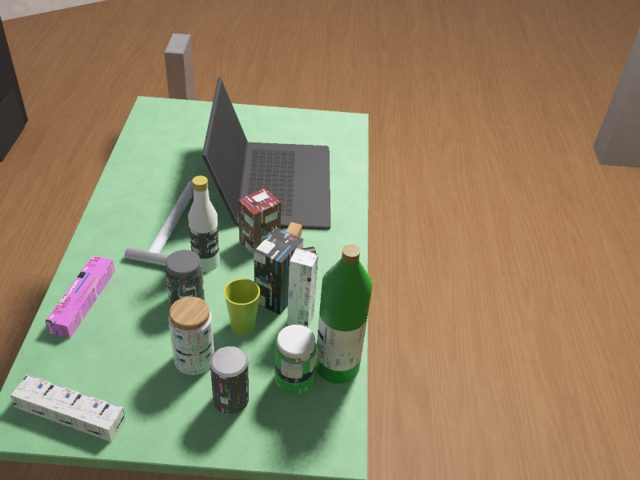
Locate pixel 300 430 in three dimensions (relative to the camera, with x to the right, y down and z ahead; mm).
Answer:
(-35, 342, 1258)

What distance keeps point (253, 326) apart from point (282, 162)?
1.846 ft

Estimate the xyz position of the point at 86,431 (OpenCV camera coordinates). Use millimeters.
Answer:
(-410, 336, 1224)

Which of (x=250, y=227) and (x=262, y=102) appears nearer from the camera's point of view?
(x=250, y=227)

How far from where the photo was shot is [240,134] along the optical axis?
1.822 metres

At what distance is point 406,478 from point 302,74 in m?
2.374

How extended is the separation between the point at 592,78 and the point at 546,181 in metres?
1.101

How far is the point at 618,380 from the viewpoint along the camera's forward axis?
238.5 cm

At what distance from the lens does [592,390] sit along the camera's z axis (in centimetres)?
234.9

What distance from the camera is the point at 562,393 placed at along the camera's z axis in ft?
7.653

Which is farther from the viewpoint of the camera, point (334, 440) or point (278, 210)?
point (278, 210)

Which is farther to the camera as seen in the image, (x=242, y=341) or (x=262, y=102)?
(x=262, y=102)

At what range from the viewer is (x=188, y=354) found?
128.1cm

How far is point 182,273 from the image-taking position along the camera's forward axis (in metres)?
1.363

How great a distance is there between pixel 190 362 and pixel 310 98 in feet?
8.210

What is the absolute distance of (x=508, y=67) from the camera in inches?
156.22

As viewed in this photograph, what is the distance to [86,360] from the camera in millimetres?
1342
